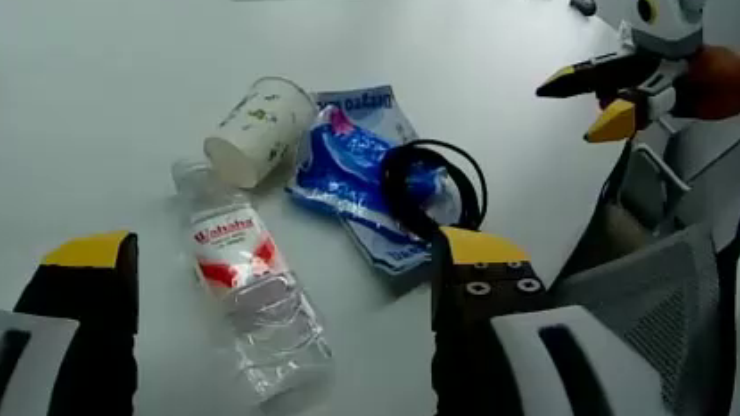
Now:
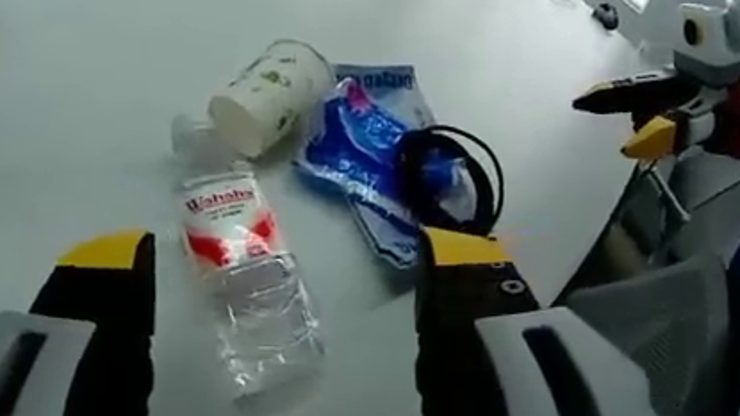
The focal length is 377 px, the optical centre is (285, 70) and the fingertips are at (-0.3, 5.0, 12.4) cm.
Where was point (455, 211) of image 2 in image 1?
[441, 217]
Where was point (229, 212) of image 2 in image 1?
[232, 240]
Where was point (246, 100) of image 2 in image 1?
[238, 139]
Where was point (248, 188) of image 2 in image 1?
[247, 217]
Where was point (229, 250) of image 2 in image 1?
[237, 273]
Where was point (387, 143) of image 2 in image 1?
[372, 162]
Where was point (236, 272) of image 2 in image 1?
[245, 291]
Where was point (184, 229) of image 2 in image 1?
[195, 259]
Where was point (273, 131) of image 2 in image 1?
[265, 163]
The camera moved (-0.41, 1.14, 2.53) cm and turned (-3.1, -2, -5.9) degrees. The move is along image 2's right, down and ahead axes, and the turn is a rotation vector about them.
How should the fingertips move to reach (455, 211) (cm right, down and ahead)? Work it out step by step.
Match in image 1: (441, 217)
Lens distortion: too large to triangulate
Estimated depth ~ 25.3 cm
Right of the camera ~ 13.0 cm
Down from the camera ~ 10.8 cm
Offset = (right, down, depth) - fingertips = (13.0, 10.8, 25.3) - (-0.3, 5.0, 12.4) = (13.3, 5.8, 12.9) cm
Between the fingers? no
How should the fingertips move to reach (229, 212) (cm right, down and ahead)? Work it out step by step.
Match in image 1: (232, 240)
Lens distortion: small
With the camera's turn undone = (232, 240) rotated by (3.1, 2, 5.9) degrees = (231, 210)
Parallax in x = 231 - 229 = 2 px, too small to triangulate
Estimated depth ~ 18.1 cm
Right of the camera ~ -2.9 cm
Down from the camera ~ 7.3 cm
Offset = (right, down, depth) - fingertips = (-2.9, 7.3, 18.1) - (-0.3, 5.0, 12.4) = (-2.6, 2.3, 5.7) cm
Between the fingers? no
